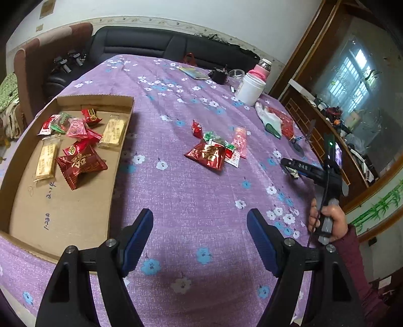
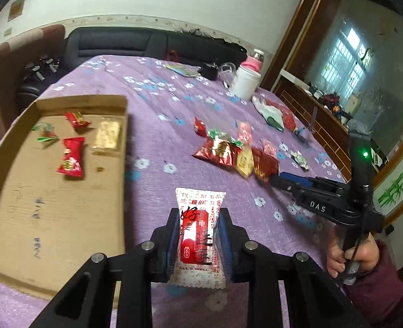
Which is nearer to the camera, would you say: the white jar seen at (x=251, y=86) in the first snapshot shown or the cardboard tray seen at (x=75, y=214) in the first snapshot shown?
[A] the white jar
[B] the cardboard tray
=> B
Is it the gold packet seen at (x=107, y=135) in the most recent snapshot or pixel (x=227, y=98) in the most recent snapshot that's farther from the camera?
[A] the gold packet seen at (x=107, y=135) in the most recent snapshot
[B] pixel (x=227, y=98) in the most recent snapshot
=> B
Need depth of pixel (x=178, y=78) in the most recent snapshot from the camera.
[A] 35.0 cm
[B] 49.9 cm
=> B
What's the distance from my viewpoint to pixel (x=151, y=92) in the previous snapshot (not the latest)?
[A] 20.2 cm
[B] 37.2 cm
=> B
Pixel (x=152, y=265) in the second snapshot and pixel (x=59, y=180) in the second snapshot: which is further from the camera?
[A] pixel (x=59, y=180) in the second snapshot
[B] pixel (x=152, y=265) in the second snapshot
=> A
